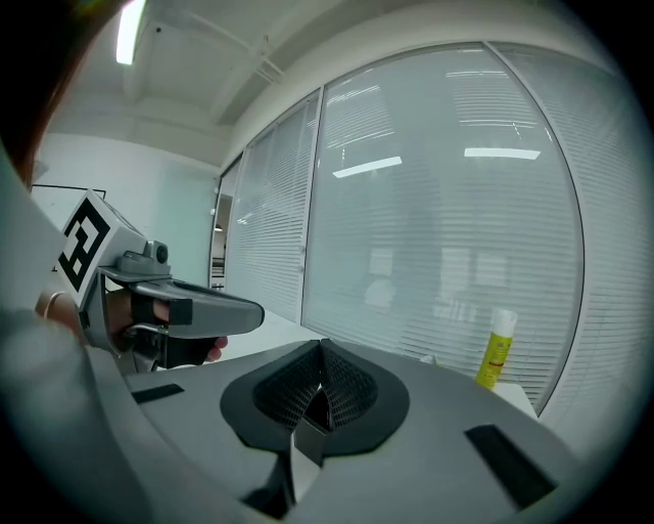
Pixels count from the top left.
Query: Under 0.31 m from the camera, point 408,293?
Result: No
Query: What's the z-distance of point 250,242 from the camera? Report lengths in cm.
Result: I'd estimate 110.1 cm.
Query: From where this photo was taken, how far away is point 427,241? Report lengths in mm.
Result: That's 444 mm.
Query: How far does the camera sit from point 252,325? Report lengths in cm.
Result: The depth is 12.0 cm.
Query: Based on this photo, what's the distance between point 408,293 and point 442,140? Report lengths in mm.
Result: Around 566 mm.
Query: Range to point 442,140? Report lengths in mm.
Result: Its depth is about 395 mm.
